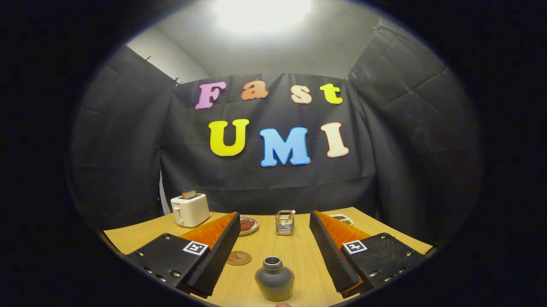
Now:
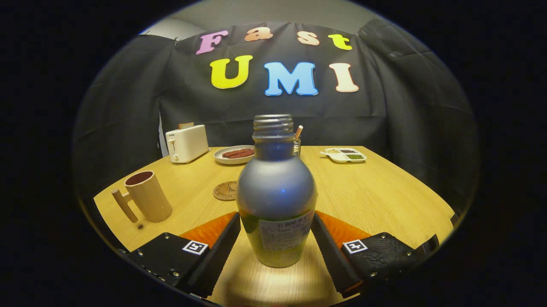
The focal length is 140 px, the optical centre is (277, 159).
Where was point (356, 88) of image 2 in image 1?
[346, 150]
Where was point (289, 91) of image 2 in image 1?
[283, 161]
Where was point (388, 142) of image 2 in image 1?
[378, 199]
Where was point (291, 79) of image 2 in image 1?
[285, 148]
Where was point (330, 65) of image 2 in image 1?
[322, 127]
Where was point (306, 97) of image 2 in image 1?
[299, 167]
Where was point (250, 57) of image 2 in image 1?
[247, 121]
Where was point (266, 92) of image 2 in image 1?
[262, 162]
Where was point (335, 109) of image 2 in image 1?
[326, 175]
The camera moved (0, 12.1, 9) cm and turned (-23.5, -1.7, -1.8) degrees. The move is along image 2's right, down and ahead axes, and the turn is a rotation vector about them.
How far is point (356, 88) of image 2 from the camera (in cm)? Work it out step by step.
Same point in image 1: (346, 150)
Lens distortion: too large to triangulate
Estimated depth ≈ 64.5 cm
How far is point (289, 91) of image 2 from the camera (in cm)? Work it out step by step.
Same point in image 1: (283, 161)
Lens distortion: too large to triangulate
Estimated depth ≈ 74.8 cm
